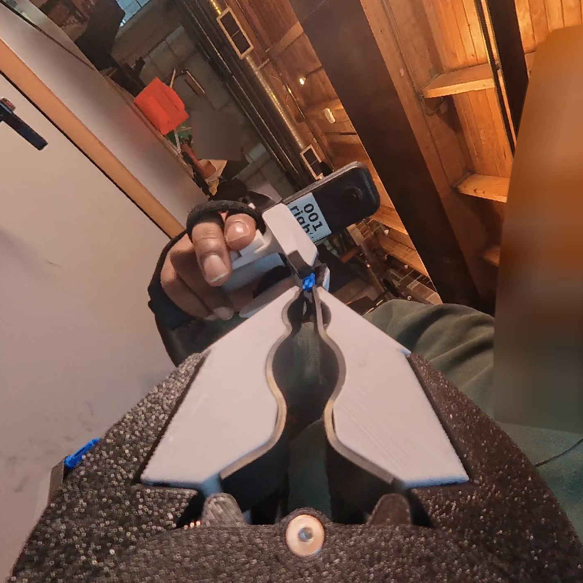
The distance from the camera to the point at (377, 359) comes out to 9.2 centimetres.
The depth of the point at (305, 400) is 38.7 centimetres.
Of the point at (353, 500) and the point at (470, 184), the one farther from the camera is the point at (470, 184).
